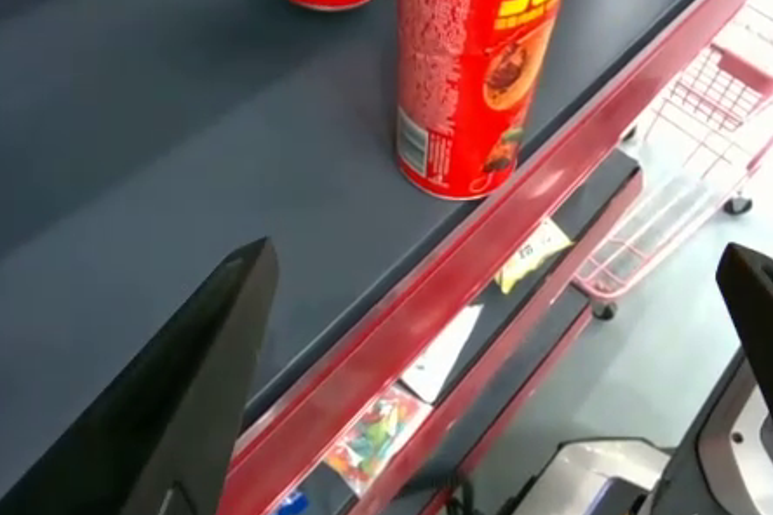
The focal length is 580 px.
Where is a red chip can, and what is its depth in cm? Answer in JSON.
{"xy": [477, 7], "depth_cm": 21.0}
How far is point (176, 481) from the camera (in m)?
0.081
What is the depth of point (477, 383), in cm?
71.3
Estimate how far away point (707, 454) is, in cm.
37.9
